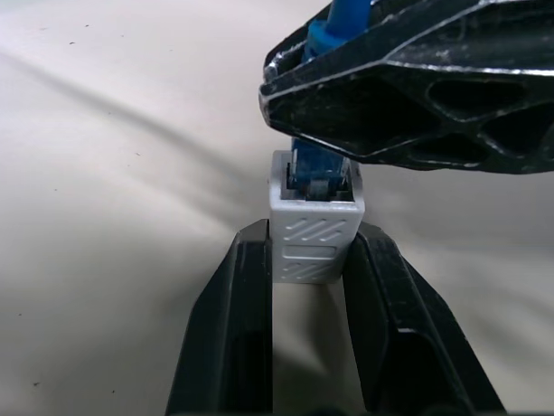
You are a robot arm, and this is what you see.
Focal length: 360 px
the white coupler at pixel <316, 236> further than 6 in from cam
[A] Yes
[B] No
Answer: B
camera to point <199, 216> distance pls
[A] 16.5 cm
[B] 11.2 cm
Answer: B
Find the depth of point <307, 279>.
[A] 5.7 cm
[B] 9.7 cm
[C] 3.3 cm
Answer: B
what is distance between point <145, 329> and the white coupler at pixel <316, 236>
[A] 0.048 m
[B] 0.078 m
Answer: A
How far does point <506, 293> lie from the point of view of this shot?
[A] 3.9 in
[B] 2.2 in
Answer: A
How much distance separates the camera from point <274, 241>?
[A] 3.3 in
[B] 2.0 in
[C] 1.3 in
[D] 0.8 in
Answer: A
